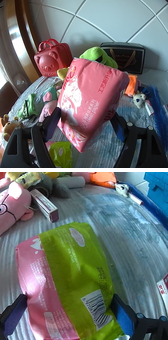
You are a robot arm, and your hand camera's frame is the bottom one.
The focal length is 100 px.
(1) What's the 3D distance the green pack at <75, 269> to the pink pig plush at <7, 207>? Round it.
Solution: 7 inches
(2) What's the 3D distance the pink pack at <37, 285> to the point at <31, 242>? Round it.
Solution: 2 inches
(3) What's the 3D distance the point at <109, 230> to the point at <46, 308>? Round it.
Solution: 6 inches
